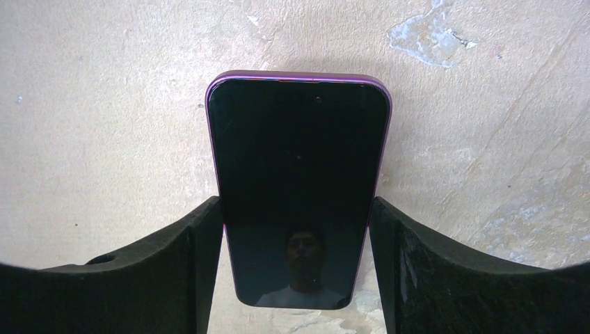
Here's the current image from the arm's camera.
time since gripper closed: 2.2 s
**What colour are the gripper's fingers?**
The gripper's fingers are black.

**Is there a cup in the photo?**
No, there is no cup in the photo.

**what is distance of the purple-edged phone seen at (298, 139) to the camera
I need it in meters.**
0.122

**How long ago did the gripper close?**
The gripper closed 2.2 seconds ago.

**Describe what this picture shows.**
A phone with a dark, reflective screen and a purple edge sits between two black gripper fingers above a pale, worn surface.

**What's the distance to the surface at (229, 76) from the camera position? I need it in meters.**
0.111

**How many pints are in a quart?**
Two pints.

